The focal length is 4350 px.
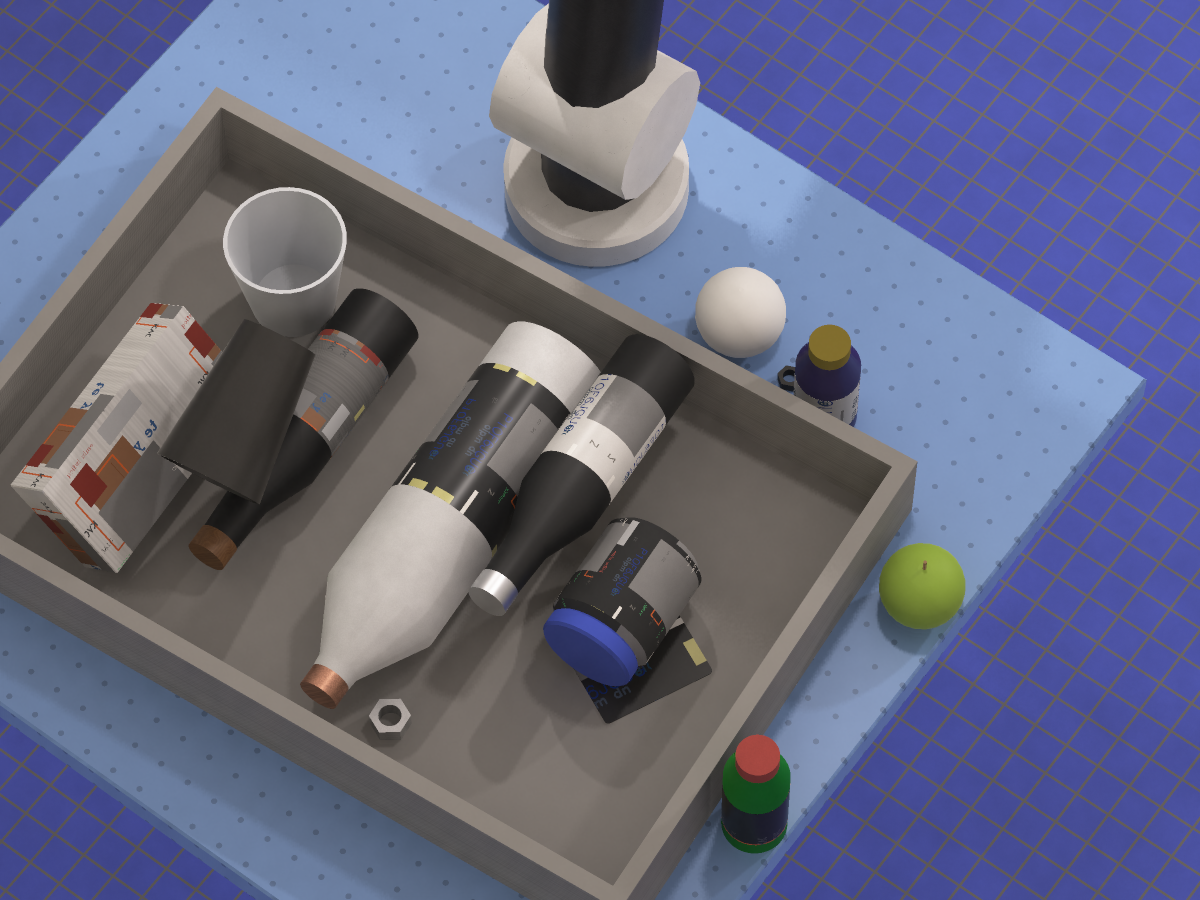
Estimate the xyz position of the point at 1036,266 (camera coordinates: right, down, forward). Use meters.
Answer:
(0.397, -0.167, 3.958)

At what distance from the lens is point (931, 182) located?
4.00 m

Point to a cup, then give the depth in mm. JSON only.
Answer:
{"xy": [287, 258], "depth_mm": 3226}

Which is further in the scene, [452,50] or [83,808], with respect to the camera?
[83,808]

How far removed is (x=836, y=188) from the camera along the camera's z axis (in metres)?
3.27

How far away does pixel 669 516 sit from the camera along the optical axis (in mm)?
3135

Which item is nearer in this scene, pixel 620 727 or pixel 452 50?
pixel 620 727

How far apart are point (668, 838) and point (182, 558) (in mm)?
432

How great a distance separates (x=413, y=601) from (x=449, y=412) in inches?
6.09

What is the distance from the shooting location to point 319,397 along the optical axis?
3.12 metres

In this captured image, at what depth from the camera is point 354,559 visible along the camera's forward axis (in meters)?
3.03

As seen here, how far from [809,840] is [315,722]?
818 mm

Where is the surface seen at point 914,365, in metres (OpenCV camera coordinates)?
(0.231, -0.062, 3.195)

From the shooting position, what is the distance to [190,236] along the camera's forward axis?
10.661ft

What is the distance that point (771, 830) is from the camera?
9.795 feet

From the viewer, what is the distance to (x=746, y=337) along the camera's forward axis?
3.15 meters

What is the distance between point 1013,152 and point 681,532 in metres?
1.00

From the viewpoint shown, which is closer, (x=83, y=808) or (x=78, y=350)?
(x=78, y=350)
